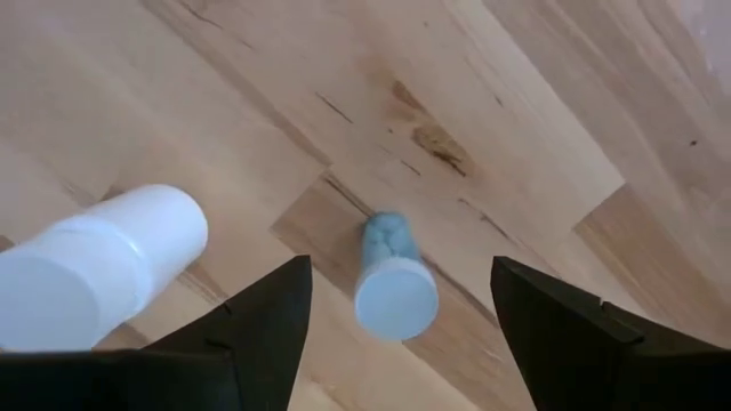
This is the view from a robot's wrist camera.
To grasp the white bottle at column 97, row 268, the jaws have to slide left.
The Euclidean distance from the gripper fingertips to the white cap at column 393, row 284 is 0.3 inches.
